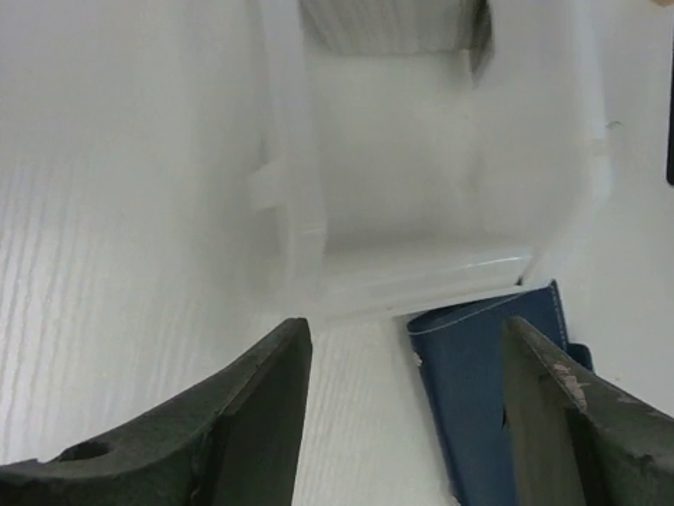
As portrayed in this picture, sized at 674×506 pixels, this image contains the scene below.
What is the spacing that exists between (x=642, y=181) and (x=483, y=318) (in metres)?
0.13

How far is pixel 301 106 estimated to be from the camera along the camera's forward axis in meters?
0.18

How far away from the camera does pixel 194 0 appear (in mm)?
250

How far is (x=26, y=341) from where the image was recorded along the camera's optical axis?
23.7 centimetres

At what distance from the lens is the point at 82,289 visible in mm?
242

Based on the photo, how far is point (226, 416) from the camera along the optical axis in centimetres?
8.9

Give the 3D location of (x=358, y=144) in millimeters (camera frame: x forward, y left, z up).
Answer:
(270, -10, 48)

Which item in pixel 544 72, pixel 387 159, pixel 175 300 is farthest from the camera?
pixel 387 159

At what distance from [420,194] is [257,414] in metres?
0.19

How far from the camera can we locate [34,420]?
238 millimetres

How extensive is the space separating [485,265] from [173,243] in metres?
0.12

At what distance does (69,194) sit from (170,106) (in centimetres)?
5.0

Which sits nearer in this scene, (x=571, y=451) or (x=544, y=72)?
(x=571, y=451)

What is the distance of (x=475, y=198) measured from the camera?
286 mm

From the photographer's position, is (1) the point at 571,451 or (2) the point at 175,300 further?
(2) the point at 175,300

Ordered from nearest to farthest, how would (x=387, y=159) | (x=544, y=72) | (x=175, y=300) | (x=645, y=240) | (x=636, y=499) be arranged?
(x=636, y=499)
(x=544, y=72)
(x=175, y=300)
(x=387, y=159)
(x=645, y=240)

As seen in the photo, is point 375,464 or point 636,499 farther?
point 375,464

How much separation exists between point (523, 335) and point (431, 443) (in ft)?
0.58

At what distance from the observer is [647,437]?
7.2 cm

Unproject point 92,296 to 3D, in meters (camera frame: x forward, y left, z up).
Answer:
(0.243, 0.091, -0.016)

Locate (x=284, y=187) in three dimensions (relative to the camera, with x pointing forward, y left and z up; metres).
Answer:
(0.184, 0.015, 0.019)

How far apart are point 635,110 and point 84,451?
1.046 feet

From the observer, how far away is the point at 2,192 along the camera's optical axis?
0.23m
